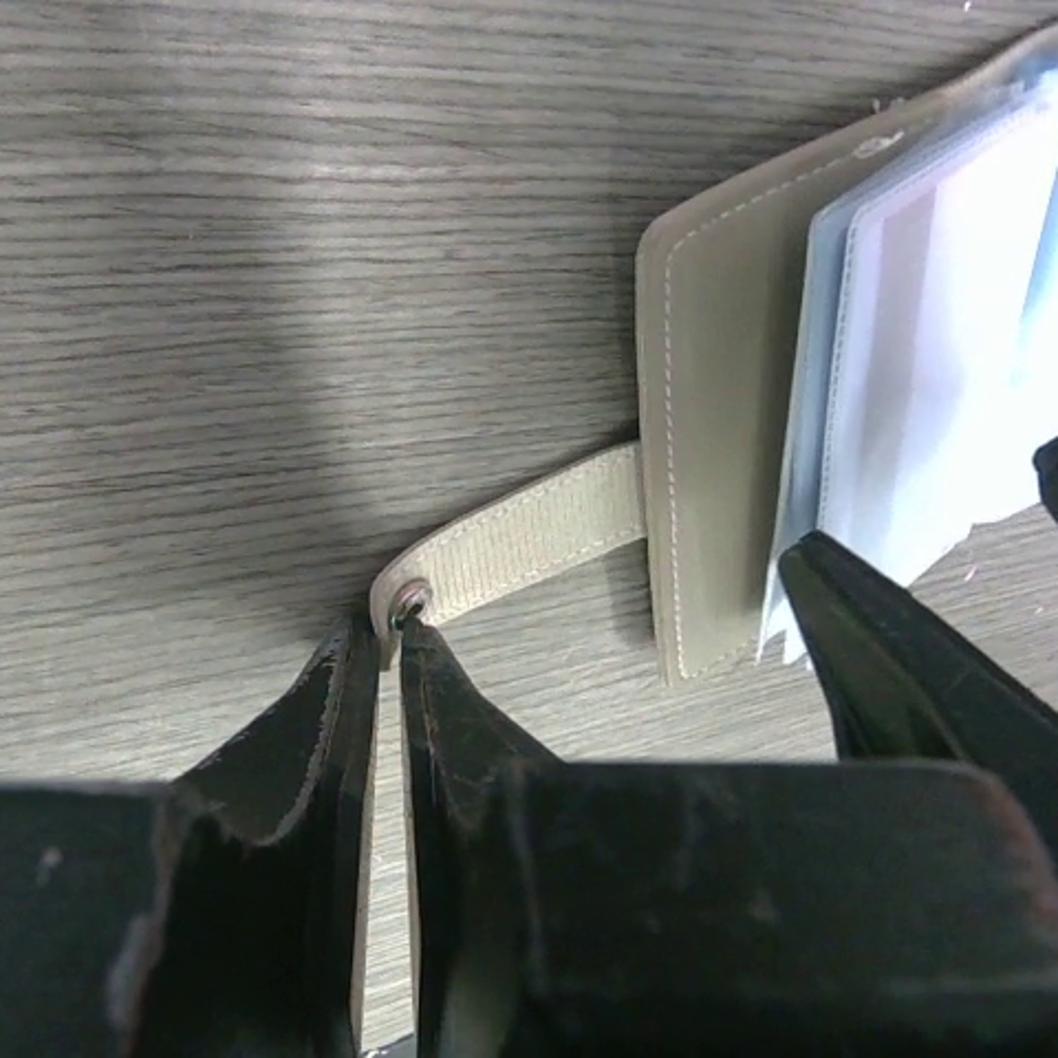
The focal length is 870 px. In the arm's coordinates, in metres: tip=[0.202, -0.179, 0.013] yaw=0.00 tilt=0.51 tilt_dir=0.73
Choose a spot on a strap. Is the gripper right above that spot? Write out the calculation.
Strap: pixel (545, 532)
Going straight down, the gripper lands at: (375, 627)
Gap right in the picture: about 0.033 m
Gap up in the picture: about 0.013 m
Picture right, in the arm's axes = (cos(yaw), sin(yaw)) = (cos(0.00), sin(0.00)) = (1.000, 0.000)
Picture up, in the arm's axes = (-sin(yaw), cos(yaw)) = (0.000, 1.000)
Move = gap right * picture right + gap up * picture up = 0.033 * (1.000, 0.000) + 0.013 * (0.000, 1.000) = (0.033, 0.013) m
Target = tip + move = (0.202, -0.179) + (0.033, 0.013) = (0.235, -0.166) m
Distance to move = sqrt(0.033^2 + 0.013^2) = 0.035 m
Lined up (within 0.02 m)? 0.035 >= 0.02, so no
